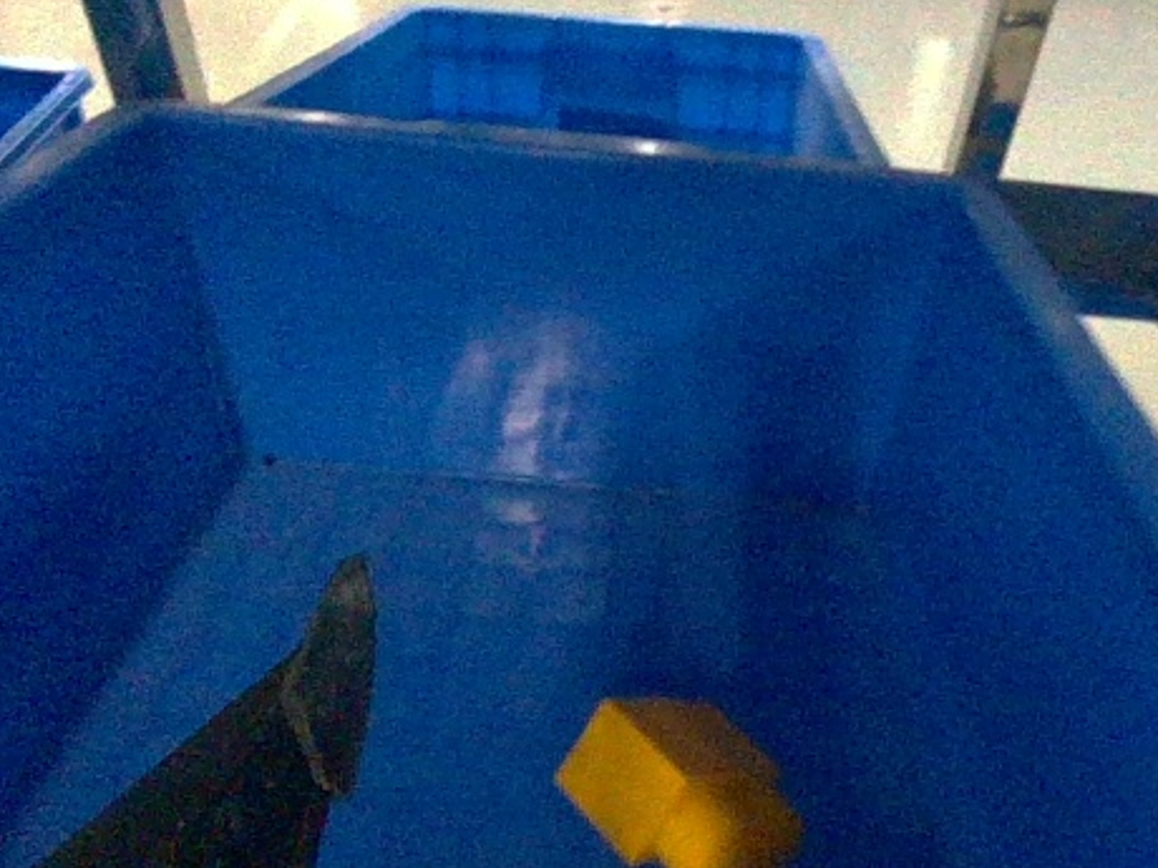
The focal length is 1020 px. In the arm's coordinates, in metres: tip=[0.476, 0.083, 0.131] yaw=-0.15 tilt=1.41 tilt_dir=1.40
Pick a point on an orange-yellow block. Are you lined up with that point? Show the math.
Orange-yellow block: pixel (663, 776)
Where the gripper would land if it went straight down: below the image
Error right in the image ≈ -0.008 m
Error up in the image ≈ 0.098 m
Image right, in the arm's axes = (cos(yaw), sin(yaw)) = (cos(-0.15), sin(-0.15)) = (0.989, -0.149)
Image up, in the arm's axes = (-sin(yaw), cos(yaw)) = (0.149, 0.989)
Move = error right × image right + error up × image up = -0.008 × (0.989, -0.149) + 0.098 × (0.149, 0.989) = (0.007, 0.098) m
Goal = tip + move = (0.476, 0.083) + (0.007, 0.098) = (0.483, 0.181) m
Length of the move = √(0.007² + 0.098²) = 0.098 m
Lined up (within 0.02 m)? 0.098 ≥ 0.02, so no
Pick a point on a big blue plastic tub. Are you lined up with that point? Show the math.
Big blue plastic tub: pixel (771, 439)
Where the gripper would land if it went straight down: below the image
Error right in the image ≈ 0.044 m
Error up in the image ≈ 0.306 m
Image right, in the arm's axes = (cos(yaw), sin(yaw)) = (cos(-0.15), sin(-0.15)) = (0.989, -0.149)
Image up, in the arm's axes = (-sin(yaw), cos(yaw)) = (0.149, 0.989)
Move = error right × image right + error up × image up = 0.044 × (0.989, -0.149) + 0.306 × (0.149, 0.989) = (0.089, 0.296) m
Goal = tip + move = (0.476, 0.083) + (0.089, 0.296) = (0.565, 0.379) m
Length of the move = √(0.089² + 0.296²) = 0.309 m
Lined up (within 0.02 m)? 0.309 ≥ 0.02, so no
